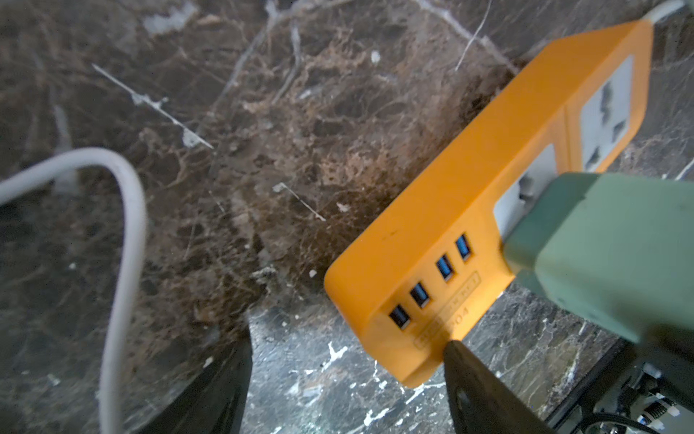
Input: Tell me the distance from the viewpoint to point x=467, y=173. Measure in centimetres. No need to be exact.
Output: 9cm
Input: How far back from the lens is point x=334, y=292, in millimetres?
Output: 89mm
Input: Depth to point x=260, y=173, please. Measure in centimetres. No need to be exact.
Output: 9cm
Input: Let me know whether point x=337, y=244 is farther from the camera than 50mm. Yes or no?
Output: yes
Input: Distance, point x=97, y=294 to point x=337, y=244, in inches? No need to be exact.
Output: 3in
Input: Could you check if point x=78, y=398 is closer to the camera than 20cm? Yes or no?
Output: yes
